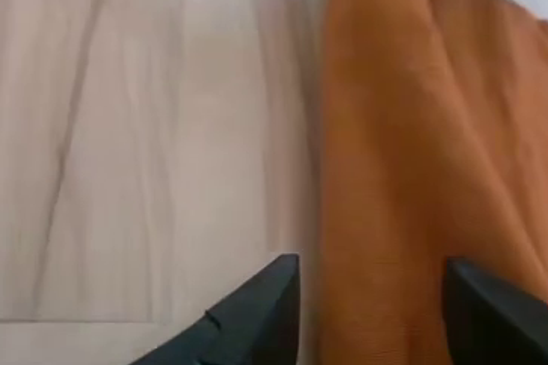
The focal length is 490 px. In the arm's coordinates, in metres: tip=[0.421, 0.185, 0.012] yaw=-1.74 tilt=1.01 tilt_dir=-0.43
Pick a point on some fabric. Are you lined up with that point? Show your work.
Fabric: pixel (523, 157)
Spot straight below the gripper: (344, 296)
Gap right in the image: about 0.084 m
Gap up in the image: about 0.074 m
Image right, in the arm's axes = (cos(yaw), sin(yaw)) = (cos(-1.74), sin(-1.74)) = (-0.168, -0.986)
Image up, in the arm's axes = (-sin(yaw), cos(yaw)) = (0.986, -0.168)
Move = gap right * image right + gap up * image up = 0.084 * (-0.168, -0.986) + 0.074 * (0.986, -0.168) = (0.059, -0.095) m
New position = tip + move = (0.421, 0.185) + (0.059, -0.095) = (0.480, 0.090) m
Distance to move = sqrt(0.059^2 + (-0.095)^2) = 0.112 m
Lined up (within 0.02 m)? 0.112 >= 0.02, so no
